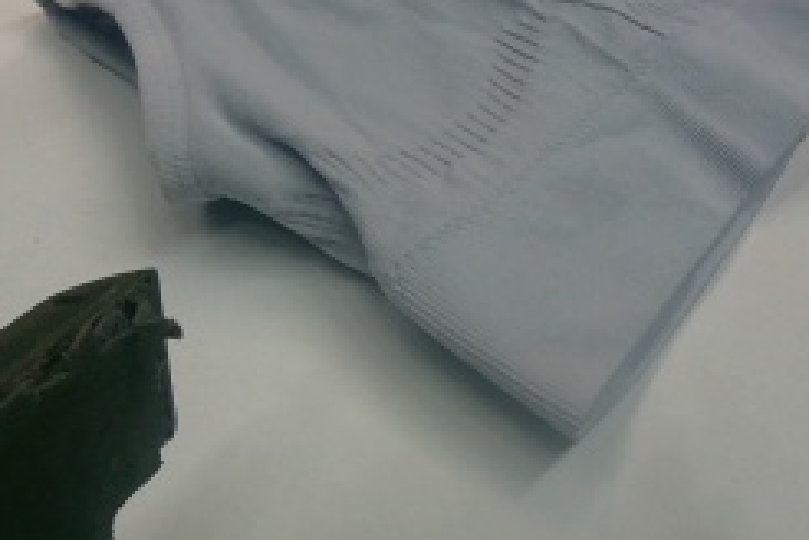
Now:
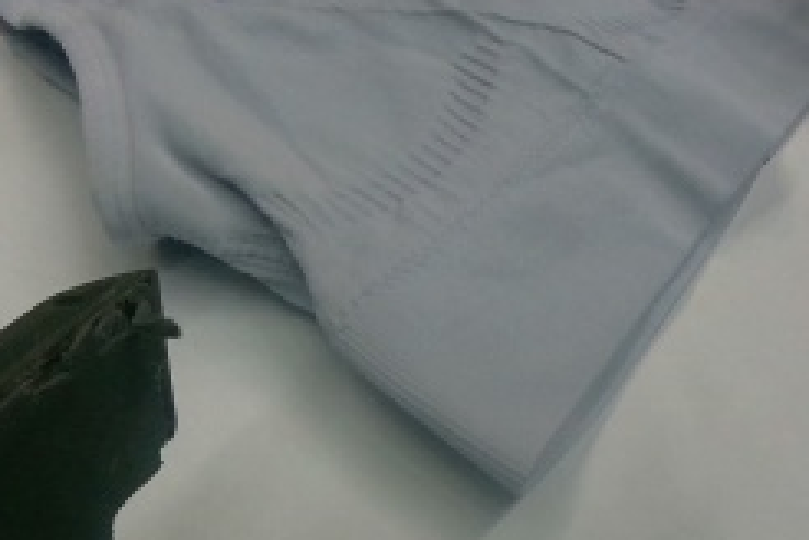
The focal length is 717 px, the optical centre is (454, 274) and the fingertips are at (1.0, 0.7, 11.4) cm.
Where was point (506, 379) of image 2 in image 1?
[558, 331]
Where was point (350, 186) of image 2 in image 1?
[399, 149]
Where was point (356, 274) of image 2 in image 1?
[409, 229]
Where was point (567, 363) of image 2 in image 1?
[615, 319]
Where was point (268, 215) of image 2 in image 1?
[321, 173]
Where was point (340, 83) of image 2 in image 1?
[385, 56]
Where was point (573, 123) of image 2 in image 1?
[614, 95]
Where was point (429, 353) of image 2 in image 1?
[482, 304]
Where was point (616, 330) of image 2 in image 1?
[661, 291]
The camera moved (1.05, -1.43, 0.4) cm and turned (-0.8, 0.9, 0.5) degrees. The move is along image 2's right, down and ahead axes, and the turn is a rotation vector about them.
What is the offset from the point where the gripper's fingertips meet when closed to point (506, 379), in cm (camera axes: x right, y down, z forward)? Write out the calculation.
In image 1: (558, 331)
Lens distortion: small
With the camera's turn undone = (558, 331) rotated by (0.8, -0.9, -0.5) degrees = (547, 320)
Disparity in y = 320 - 379 = -59 px
Pixels from centre = 320 - 274 = 46 px
Depth = (focal length * move down - pixels from centre * move ahead) / disparity = (717 * (-1.43) - 46 * 0.4) / (-59) = (-1025.31 - 18.4) / (-59) = -1043.71 / (-59) = 17.7 cm
Right of the camera = (x - centre x) * depth / focal length = (506 - 454) * 17.7 / 717 = 1.3 cm
Down from the camera = (y - centre y) * depth / focal length = (379 - 274) * 17.7 / 717 = 2.6 cm
Offset = (right, down, depth) - fingertips = (1.3, 2.6, 17.7) - (1.0, 0.7, 11.4) = (0.3, 1.9, 6.3) cm
Between the fingers? no
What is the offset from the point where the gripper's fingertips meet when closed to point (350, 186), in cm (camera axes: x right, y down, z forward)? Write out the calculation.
In image 1: (399, 149)
Lens distortion: small
With the camera's turn undone = (399, 149) rotated by (0.8, -0.9, -0.5) degrees = (386, 139)
Disparity in y = 139 - 186 = -47 px
Pixels from centre = 139 - 274 = -135 px
Depth = (focal length * move down - pixels from centre * move ahead) / disparity = (717 * (-1.43) - (-135) * 0.4) / (-47) = (-1025.31 - (-54)) / (-47) = -971.31 / (-47) = 20.7 cm
Right of the camera = (x - centre x) * depth / focal length = (350 - 454) * 20.7 / 717 = -3.0 cm
Down from the camera = (y - centre y) * depth / focal length = (186 - 274) * 20.7 / 717 = -2.5 cm
Offset = (right, down, depth) - fingertips = (-3.0, -2.5, 20.7) - (1.0, 0.7, 11.4) = (-4.0, -3.2, 9.3) cm
Between the fingers? no
